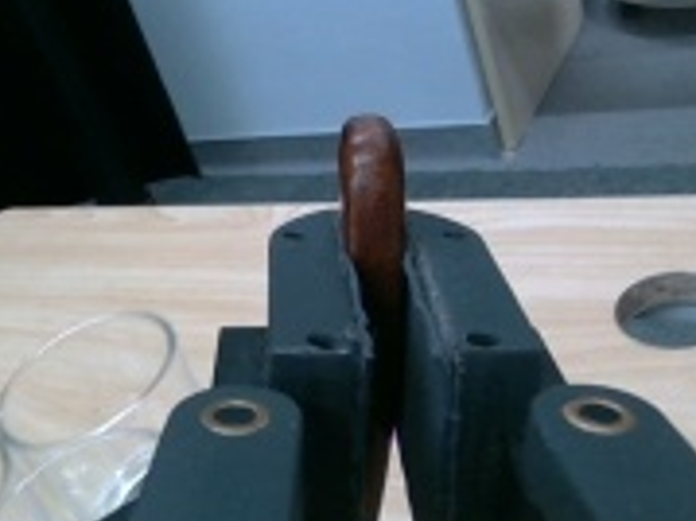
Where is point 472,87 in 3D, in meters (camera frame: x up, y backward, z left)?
(0.333, -1.629, -0.236)

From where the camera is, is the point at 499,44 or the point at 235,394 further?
the point at 499,44

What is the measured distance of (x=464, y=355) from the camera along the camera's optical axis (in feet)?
0.258

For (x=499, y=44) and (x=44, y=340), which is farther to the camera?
(x=499, y=44)

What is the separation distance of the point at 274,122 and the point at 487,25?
536 millimetres

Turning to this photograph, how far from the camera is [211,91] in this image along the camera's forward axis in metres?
1.859

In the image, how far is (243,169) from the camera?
6.319ft

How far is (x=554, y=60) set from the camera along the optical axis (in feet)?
6.103

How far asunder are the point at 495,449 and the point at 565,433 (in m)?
0.011

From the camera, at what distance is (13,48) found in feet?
5.069

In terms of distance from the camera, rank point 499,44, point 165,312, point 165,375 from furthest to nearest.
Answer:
point 499,44 > point 165,312 > point 165,375

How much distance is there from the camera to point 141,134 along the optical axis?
168.7cm

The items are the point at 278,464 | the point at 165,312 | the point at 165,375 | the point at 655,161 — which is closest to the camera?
the point at 278,464

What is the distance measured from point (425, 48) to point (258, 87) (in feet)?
1.305

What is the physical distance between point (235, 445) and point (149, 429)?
0.224 metres

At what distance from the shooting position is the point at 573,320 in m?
0.381

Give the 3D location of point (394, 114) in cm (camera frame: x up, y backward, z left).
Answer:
(30.0, -173.2, -9.2)

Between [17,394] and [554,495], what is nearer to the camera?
[554,495]

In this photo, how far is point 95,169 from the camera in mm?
1672

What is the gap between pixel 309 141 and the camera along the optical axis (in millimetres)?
1834

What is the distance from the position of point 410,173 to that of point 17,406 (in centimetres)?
144.0

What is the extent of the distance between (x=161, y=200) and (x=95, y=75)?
0.398 metres

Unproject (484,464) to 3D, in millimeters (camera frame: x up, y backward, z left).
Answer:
(-19, -81, -13)
